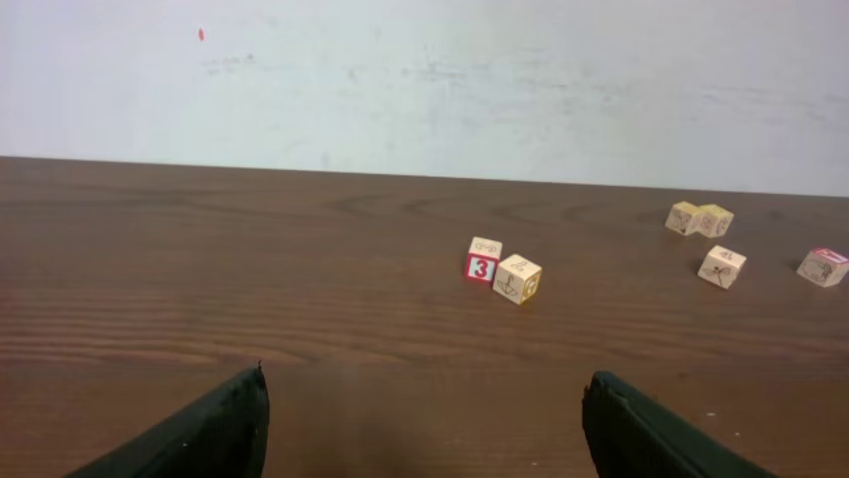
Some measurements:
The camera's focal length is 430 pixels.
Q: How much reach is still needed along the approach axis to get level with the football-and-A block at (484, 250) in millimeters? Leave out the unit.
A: 289
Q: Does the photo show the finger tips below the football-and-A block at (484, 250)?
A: yes
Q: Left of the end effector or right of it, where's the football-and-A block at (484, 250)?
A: right
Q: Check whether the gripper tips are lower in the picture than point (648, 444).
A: no
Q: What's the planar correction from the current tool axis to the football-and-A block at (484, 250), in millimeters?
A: right by 53; down by 114
